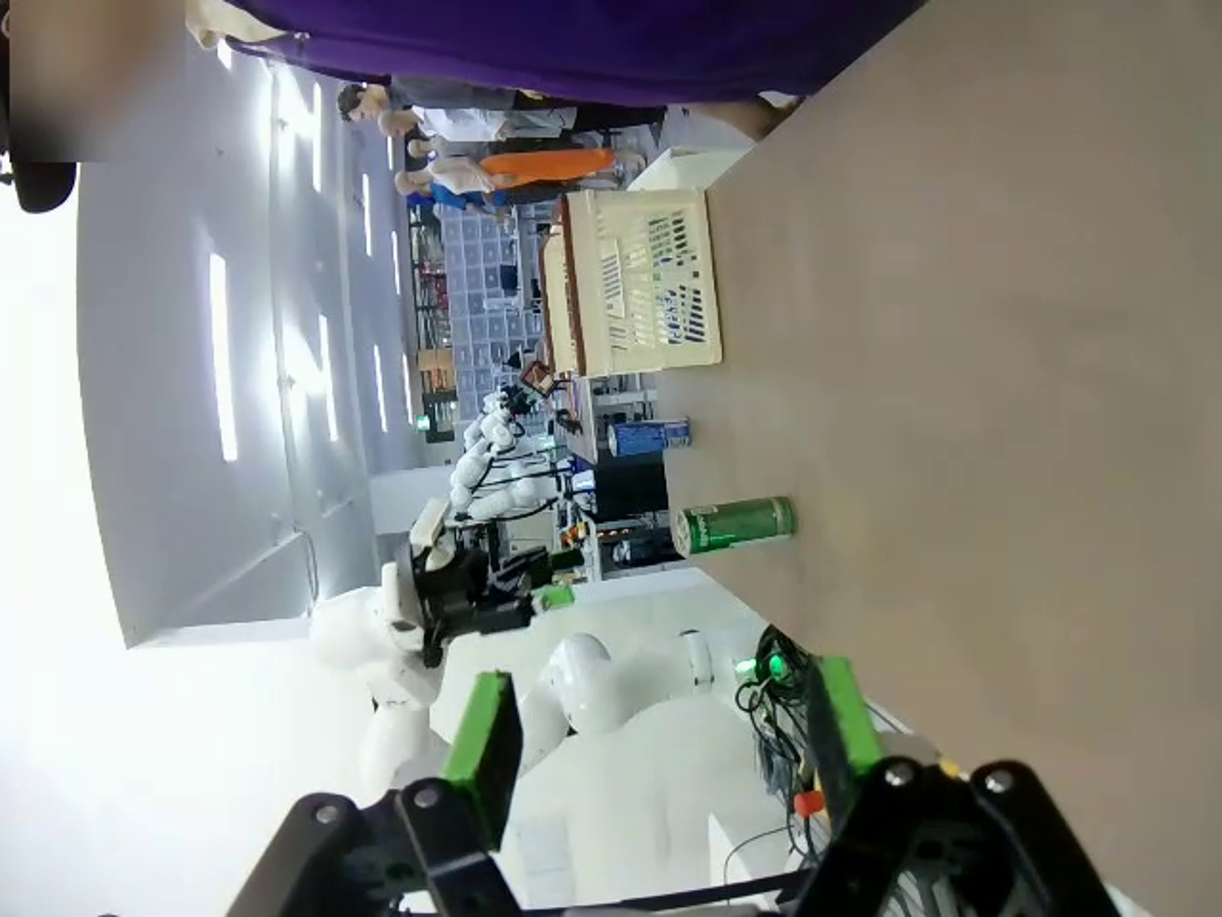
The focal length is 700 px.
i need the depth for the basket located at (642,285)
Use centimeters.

85.7 cm

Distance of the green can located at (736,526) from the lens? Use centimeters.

70.5 cm

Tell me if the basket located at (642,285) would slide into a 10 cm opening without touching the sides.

No

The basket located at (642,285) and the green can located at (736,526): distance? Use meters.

0.341 m

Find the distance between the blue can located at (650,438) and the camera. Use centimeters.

105.4 cm

